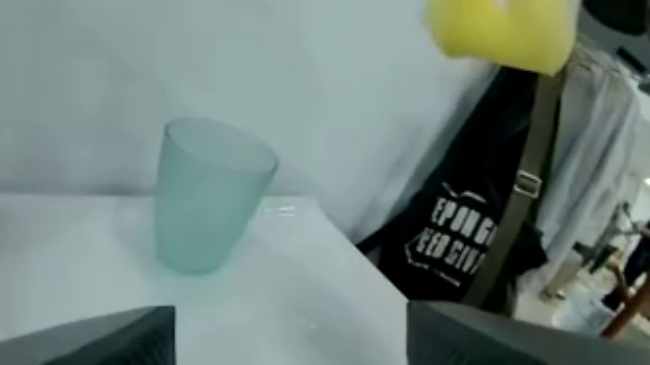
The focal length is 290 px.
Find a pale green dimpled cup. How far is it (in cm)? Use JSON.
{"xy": [215, 175], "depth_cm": 17.2}
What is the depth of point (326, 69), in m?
0.311
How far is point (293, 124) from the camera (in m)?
0.324
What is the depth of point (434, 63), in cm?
39.7
